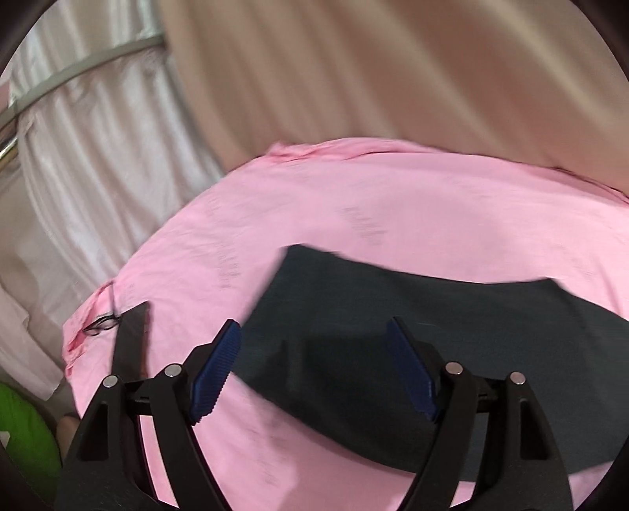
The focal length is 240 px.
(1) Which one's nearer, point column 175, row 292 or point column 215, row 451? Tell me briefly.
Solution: The closer one is point column 215, row 451.
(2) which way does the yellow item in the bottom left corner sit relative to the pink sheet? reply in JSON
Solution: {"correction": "the item in the bottom left corner is bright green, not yellow", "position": "left of the pink sheet"}
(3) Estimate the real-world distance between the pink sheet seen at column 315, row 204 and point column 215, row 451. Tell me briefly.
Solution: Best guess: 36.4 centimetres.
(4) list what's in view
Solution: A pink sheet, a dark cloth, beige and pale hanging fabric, a bright green item at the lower left, and a black gripper with blue pads.
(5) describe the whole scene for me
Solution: A dark cloth is spread on a pink sheet that covers a broad surface, with two black gripper fingers with blue pads reaching in from the bottom. Beige and pale, shiny curtain-like fabric hangs behind it. Something bright green shows at the lower left.
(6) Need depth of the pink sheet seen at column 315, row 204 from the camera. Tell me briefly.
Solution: Approximately 39.1 centimetres.
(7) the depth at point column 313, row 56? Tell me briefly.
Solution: The depth is 32.6 centimetres.
